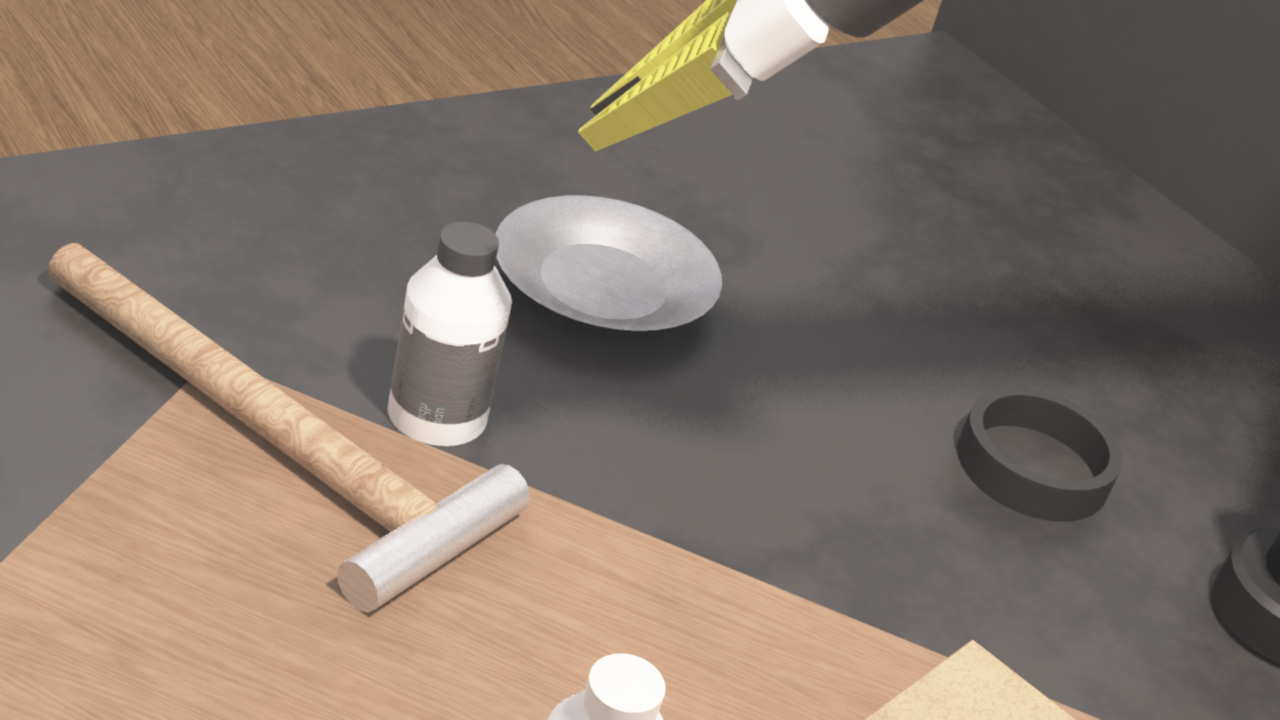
Q: Depth of the plate at (x=608, y=263) from the viewer, in centimeters? Answer in a sentence.
A: It's about 113.0 cm away.
Q: Could you check which is nearer to the camera, the spot at (x=1252, y=13) or the bottle at (x=451, y=340)? Tell me briefly.
A: The bottle at (x=451, y=340), I think.
Q: What is the true 3D distance from the spot at (x=144, y=134) to the plate at (x=608, y=263), in centimeters? Answer in a sentence.
A: It's about 166.3 cm.
Q: Looking at this photo, what's the depth of the hammer at (x=306, y=441), in centimeters? Tell me briefly.
A: 91.2 cm.
Q: How much distance separates the camera from the spot at (x=176, y=591), in centimeters? Answer in a sentence.
A: Its depth is about 84.3 cm.
Q: The spot at (x=939, y=687) is how far from the camera, in centimeters? Tell me briefly.
A: 83.8 cm, roughly.
Q: Between the spot at (x=414, y=550) and the spot at (x=144, y=134), which is at greater depth? Answer in a sentence.
A: That would be the spot at (x=144, y=134).
